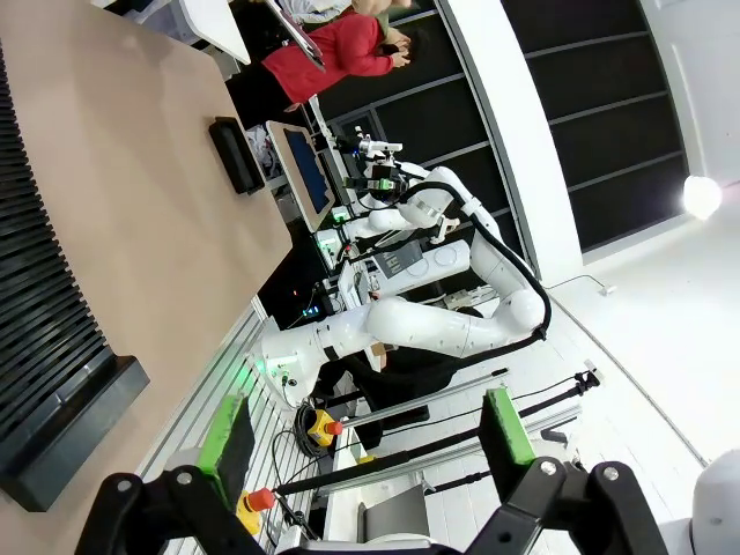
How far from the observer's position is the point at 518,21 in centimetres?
397.8

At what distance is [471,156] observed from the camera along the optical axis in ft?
15.45

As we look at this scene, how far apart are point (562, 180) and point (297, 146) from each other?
11.398 ft

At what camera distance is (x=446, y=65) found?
4298 mm

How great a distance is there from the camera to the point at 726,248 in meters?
3.69

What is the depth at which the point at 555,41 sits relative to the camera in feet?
13.24

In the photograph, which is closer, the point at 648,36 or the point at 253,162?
the point at 253,162

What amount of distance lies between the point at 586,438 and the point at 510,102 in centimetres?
351.0

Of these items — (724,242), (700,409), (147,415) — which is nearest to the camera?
(147,415)

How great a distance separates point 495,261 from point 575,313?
3.68 meters

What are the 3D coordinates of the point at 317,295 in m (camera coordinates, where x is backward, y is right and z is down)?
(-2.165, -0.270, 0.060)

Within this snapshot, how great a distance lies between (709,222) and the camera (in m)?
4.33

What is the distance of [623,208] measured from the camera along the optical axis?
4.76m

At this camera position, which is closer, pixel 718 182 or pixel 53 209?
pixel 53 209

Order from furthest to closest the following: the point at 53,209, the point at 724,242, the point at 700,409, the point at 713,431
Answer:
1. the point at 724,242
2. the point at 700,409
3. the point at 713,431
4. the point at 53,209

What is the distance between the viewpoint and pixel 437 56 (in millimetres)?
4257

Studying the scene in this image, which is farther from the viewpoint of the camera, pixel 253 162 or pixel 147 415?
pixel 253 162

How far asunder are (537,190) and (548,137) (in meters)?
0.64

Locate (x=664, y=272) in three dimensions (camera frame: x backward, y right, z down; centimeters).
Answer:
(-396.8, 337.1, -13.3)

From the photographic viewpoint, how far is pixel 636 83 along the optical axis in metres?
4.14

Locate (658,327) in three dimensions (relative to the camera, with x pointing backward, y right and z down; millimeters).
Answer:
(-3291, 2730, 415)

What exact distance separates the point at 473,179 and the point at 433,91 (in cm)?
115.2

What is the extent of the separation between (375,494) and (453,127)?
427.5cm
